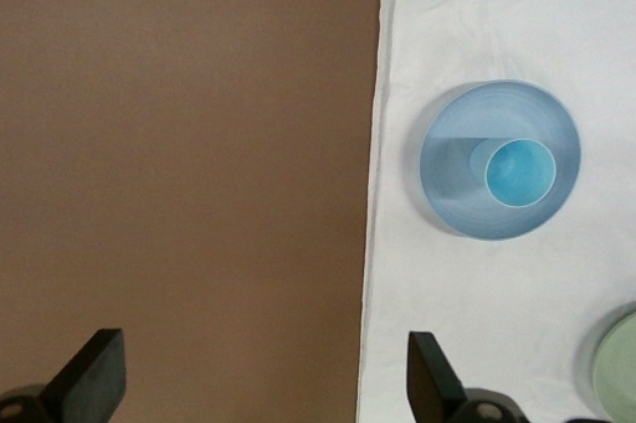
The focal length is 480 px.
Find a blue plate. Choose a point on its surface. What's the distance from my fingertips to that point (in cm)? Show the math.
Where the fingertips would meet: at (265, 359), depth ≈ 16.4 cm
Blue plate: at (497, 109), depth ≈ 58.5 cm
Forward = object depth - fingertip depth = 58.5 - 16.4 = 42.1 cm
Right of the fingertips ≈ 25.6 cm
Down from the fingertips ≈ -14.5 cm
Total distance = sqrt(forward^2 + right^2 + down^2) = sqrt(42.1^2 + 25.6^2 + (-14.5)^2) = 51.4 cm
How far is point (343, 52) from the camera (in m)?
0.580
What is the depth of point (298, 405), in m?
0.665
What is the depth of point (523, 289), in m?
0.633
